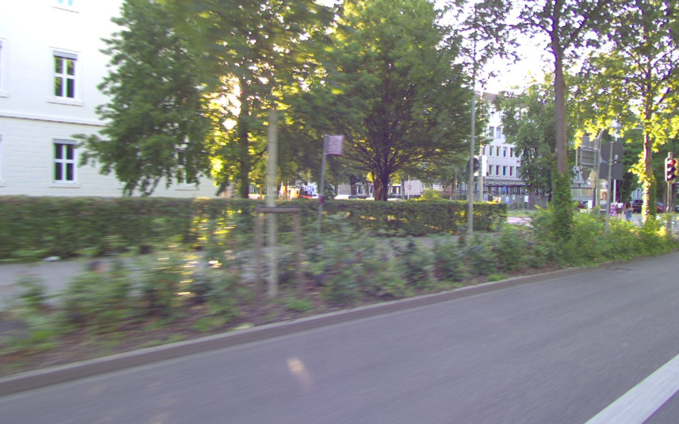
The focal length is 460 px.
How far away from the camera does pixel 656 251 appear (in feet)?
44.3

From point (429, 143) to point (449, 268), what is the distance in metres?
10.6

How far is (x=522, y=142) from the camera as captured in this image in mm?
61324

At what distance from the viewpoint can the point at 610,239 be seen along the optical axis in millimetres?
12891

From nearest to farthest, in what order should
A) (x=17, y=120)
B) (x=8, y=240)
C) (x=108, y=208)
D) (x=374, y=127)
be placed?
(x=8, y=240) < (x=108, y=208) < (x=374, y=127) < (x=17, y=120)

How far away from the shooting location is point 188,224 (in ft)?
38.6

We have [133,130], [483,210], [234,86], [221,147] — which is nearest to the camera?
[234,86]

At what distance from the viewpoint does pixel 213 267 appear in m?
6.76

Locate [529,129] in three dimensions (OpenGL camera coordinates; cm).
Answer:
(2481, 1036, -6065)

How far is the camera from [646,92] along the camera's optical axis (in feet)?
54.0

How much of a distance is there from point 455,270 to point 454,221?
9913mm

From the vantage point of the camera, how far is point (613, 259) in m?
11.6

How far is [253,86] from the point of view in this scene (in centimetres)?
579

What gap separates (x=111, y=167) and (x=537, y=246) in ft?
41.4

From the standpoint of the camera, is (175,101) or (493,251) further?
(175,101)

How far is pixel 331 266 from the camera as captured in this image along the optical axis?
7408mm

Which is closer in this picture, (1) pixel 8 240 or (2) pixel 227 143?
(1) pixel 8 240

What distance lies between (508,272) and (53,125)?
2180cm

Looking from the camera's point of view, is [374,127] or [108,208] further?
[374,127]

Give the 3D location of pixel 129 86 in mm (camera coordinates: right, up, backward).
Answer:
(-6055, 3488, -13105)

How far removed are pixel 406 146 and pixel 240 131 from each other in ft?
23.6

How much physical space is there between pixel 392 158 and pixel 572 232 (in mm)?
10886

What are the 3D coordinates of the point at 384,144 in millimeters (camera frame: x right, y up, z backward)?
(2049, 2972, -20928)
